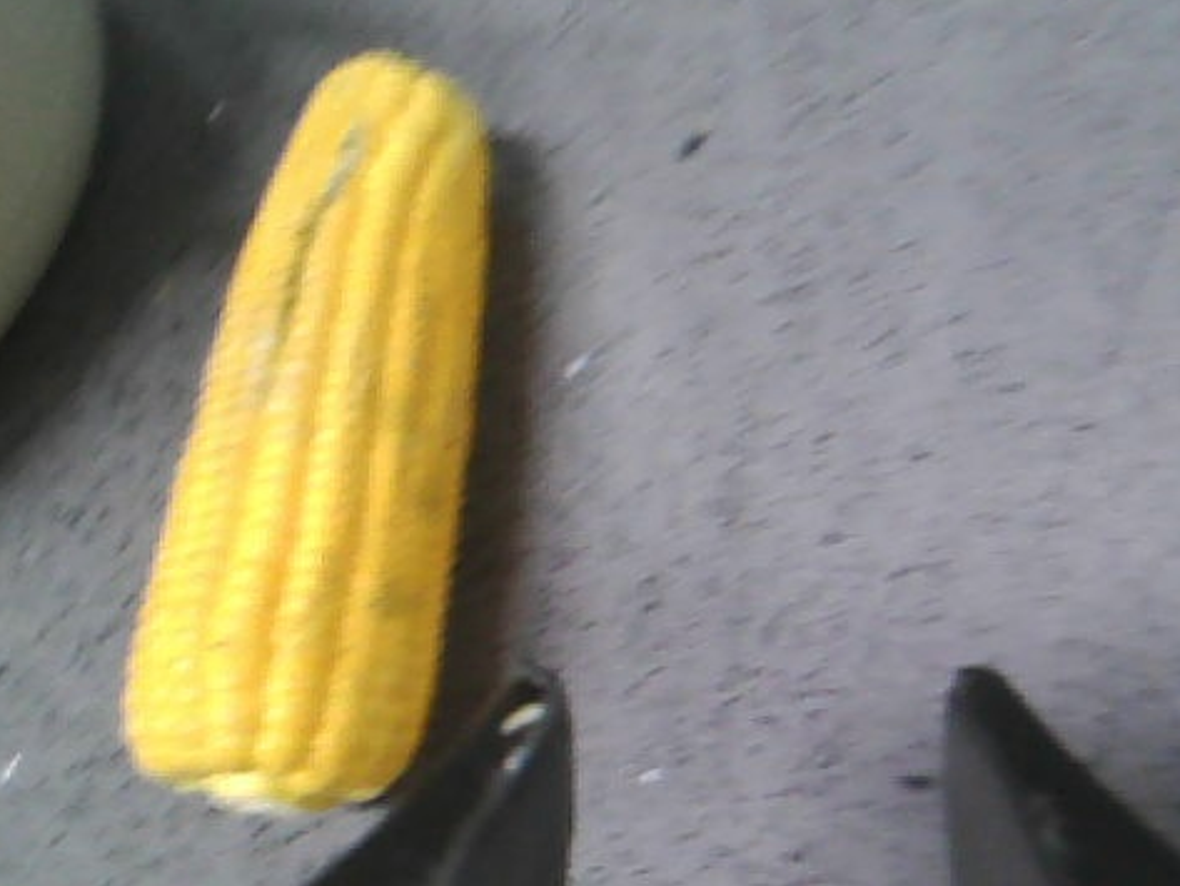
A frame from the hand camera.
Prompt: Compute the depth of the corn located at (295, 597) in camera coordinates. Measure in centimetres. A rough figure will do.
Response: 19 centimetres or so.

